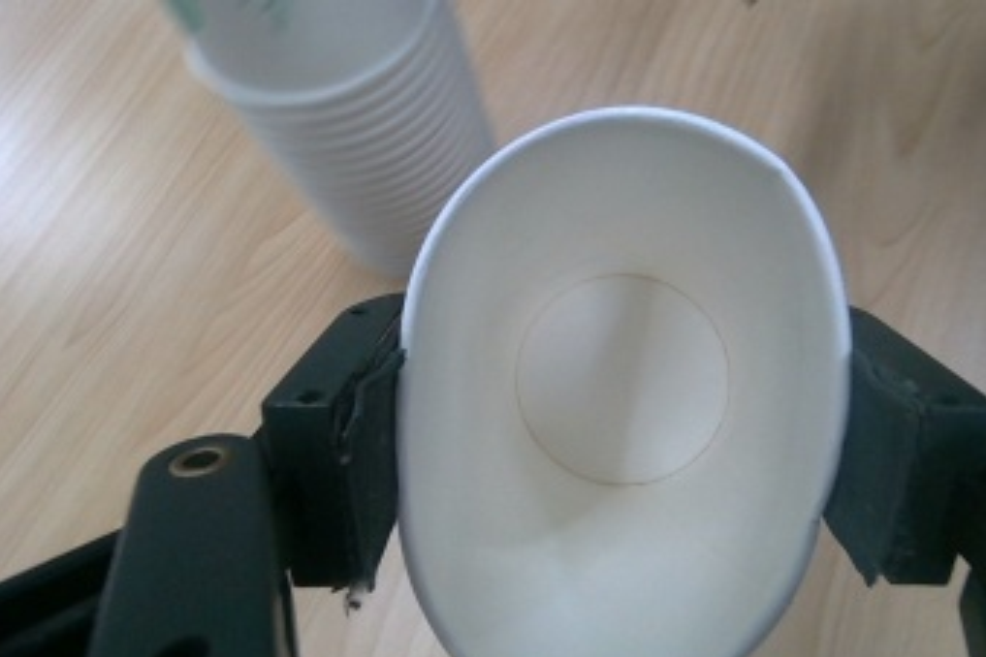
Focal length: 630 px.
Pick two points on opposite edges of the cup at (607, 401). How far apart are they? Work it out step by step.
Actual size ≈ 6.3 cm
Endpoints: (399, 401), (844, 401)
Size in the image = 844 - 399 = 445 px
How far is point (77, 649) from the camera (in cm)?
6.6
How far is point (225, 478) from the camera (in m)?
0.069
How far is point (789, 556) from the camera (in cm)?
8.7
